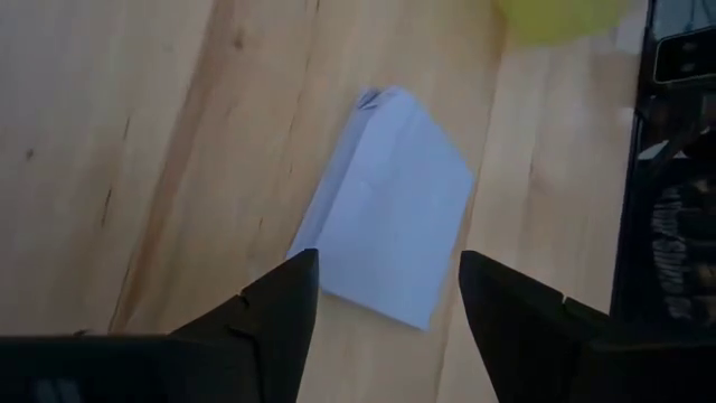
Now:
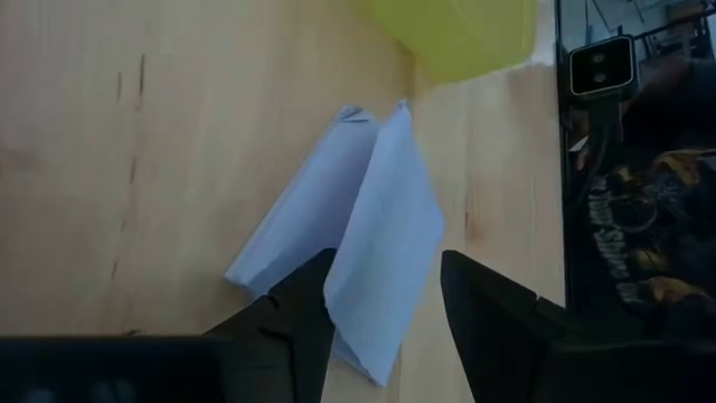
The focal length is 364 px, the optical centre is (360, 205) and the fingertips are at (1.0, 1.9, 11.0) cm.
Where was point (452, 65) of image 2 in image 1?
[539, 31]
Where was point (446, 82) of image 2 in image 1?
[531, 46]
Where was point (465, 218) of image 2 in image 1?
[531, 169]
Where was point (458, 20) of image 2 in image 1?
out of view
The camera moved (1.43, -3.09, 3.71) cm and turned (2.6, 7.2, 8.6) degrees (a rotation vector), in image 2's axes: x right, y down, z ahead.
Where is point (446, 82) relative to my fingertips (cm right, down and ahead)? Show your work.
Match in image 1: (531, 46)
Lens distortion: small
With the camera's turn undone = (531, 46) rotated by (-2.6, -7.2, -8.6) degrees = (453, 53)
Disparity in y = 53 - 82 = -29 px
Pixels from centre = 53 - 205 = -152 px
Depth = (focal length * move down - pixels from centre * move ahead) / disparity = (364 * (-3.09) - (-152) * 3.71) / (-29) = (-1124.76 - (-563.92)) / (-29) = -560.84 / (-29) = 19.3 cm
Right of the camera = (x - centre x) * depth / focal length = (446 - 360) * 19.3 / 364 = 4.6 cm
Down from the camera = (y - centre y) * depth / focal length = (82 - 205) * 19.3 / 364 = -6.5 cm
Offset = (right, down, depth) - fingertips = (4.6, -6.5, 19.3) - (1.0, 1.9, 11.0) = (3.6, -8.4, 8.3) cm
If I closed now, would that point be between the fingertips? no
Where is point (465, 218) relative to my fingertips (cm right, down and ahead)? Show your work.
Match in image 1: (531, 169)
Lens distortion: small
With the camera's turn undone = (531, 169) rotated by (-2.6, -7.2, -8.6) degrees = (472, 166)
Disparity in y = 166 - 218 = -52 px
Pixels from centre = 166 - 205 = -39 px
Depth = (focal length * move down - pixels from centre * move ahead) / disparity = (364 * (-3.09) - (-39) * 3.71) / (-52) = (-1124.76 - (-144.69)) / (-52) = -980.07 / (-52) = 18.8 cm
Right of the camera = (x - centre x) * depth / focal length = (465 - 360) * 18.8 / 364 = 5.4 cm
Down from the camera = (y - centre y) * depth / focal length = (218 - 205) * 18.8 / 364 = 0.7 cm
Offset = (right, down, depth) - fingertips = (5.4, 0.7, 18.8) - (1.0, 1.9, 11.0) = (4.4, -1.2, 7.8) cm
If I closed now, would that point be between the fingertips? no
